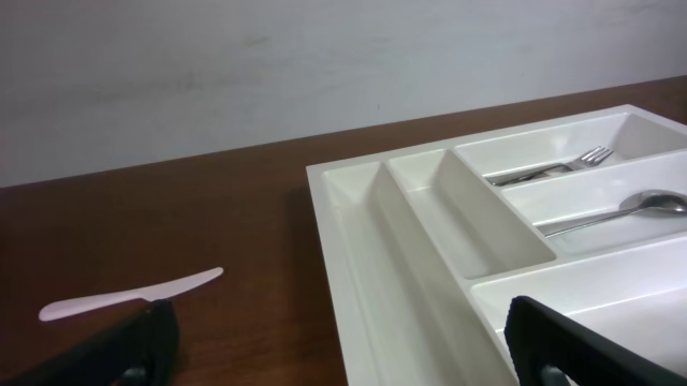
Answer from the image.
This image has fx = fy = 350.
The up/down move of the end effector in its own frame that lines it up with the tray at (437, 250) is 9.1cm down.
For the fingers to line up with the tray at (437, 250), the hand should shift 7.4cm to the right.
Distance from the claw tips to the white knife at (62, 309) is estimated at 37.5cm.
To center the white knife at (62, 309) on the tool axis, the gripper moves 27.6cm to the left and 17.8cm down.
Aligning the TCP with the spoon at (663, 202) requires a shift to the right.
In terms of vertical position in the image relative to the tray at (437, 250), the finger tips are further down.
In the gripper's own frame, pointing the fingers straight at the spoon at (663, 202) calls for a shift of 32.2cm to the right and 8.8cm down.
